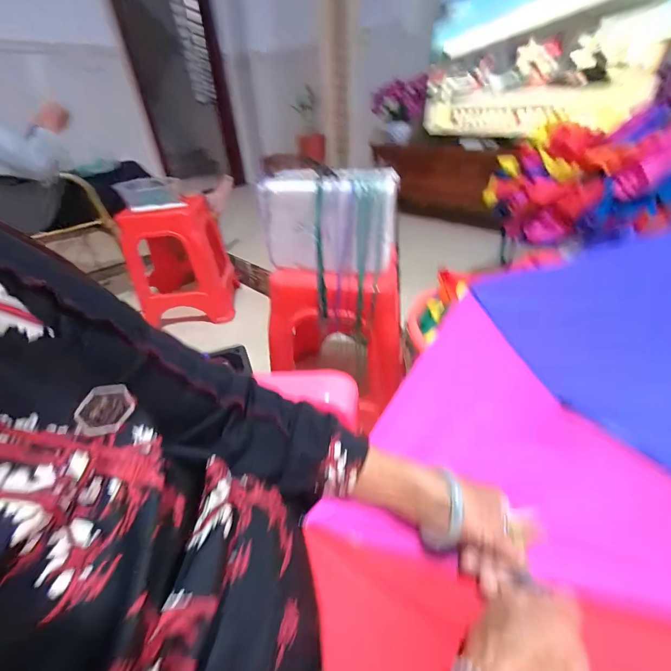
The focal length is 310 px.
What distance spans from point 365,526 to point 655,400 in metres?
0.422

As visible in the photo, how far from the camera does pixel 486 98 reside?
1854mm

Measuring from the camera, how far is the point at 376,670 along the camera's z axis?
25.9cm

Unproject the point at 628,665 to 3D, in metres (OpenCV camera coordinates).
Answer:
(0.241, 0.271, 0.258)

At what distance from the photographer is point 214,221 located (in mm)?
1454

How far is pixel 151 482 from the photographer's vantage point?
199 mm

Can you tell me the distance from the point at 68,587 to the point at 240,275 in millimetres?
1634

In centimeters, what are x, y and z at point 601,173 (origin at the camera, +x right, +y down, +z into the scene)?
(75.7, -46.0, 89.1)

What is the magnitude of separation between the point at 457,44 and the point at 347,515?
8.301 ft

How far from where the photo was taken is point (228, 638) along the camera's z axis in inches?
7.90

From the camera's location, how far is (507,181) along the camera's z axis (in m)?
1.089

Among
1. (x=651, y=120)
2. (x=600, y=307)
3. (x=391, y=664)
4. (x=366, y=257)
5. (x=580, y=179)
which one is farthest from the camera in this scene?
(x=580, y=179)

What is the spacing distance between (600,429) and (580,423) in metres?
0.023

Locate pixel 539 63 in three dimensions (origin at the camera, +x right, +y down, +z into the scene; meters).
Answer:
(1.032, -1.381, 1.591)

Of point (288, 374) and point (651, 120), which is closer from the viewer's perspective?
point (288, 374)

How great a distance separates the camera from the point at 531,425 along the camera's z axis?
423mm

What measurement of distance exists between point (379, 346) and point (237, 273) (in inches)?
47.23

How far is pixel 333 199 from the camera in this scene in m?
0.612

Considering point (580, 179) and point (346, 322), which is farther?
point (580, 179)

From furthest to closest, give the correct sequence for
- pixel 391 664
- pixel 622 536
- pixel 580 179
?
pixel 580 179
pixel 622 536
pixel 391 664

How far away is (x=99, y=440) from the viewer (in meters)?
0.197

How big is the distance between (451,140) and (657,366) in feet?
6.904
